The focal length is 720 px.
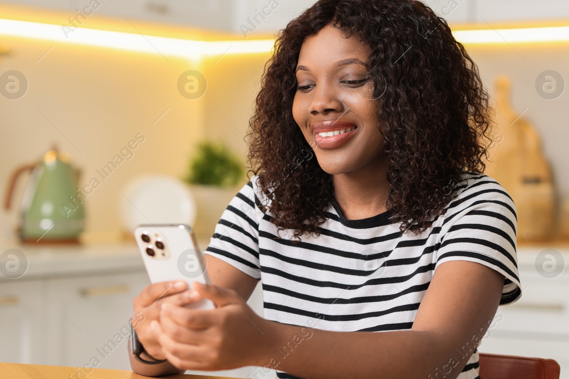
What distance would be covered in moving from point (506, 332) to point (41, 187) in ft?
5.07

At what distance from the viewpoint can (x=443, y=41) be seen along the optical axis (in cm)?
116

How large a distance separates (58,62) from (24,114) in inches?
9.6

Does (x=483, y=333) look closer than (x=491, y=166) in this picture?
Yes

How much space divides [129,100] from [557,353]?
185 cm

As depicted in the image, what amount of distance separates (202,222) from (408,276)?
1.72 metres

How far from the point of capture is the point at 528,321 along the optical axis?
2.24 metres

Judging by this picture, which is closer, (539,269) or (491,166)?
(539,269)

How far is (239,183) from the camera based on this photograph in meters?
2.94

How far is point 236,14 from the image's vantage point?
287 centimetres

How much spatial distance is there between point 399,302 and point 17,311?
4.05 ft

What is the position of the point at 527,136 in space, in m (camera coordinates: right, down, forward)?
(0.90, -0.20, 2.67)

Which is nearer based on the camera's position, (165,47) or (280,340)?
(280,340)

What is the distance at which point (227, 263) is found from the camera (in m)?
1.24

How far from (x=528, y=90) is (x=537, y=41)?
183 mm

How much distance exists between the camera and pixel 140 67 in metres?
2.98

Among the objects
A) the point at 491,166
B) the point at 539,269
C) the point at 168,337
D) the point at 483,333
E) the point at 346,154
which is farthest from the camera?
the point at 491,166

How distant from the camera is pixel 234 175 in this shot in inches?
113

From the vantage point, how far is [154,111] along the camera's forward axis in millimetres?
3064

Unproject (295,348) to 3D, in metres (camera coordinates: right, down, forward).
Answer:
(0.01, 0.17, 0.77)

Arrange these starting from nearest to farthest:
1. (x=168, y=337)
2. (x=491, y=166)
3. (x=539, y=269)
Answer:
(x=168, y=337) < (x=539, y=269) < (x=491, y=166)

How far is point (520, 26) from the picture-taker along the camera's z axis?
253 centimetres

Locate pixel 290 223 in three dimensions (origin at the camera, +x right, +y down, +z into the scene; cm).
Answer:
(1, 6, 121)
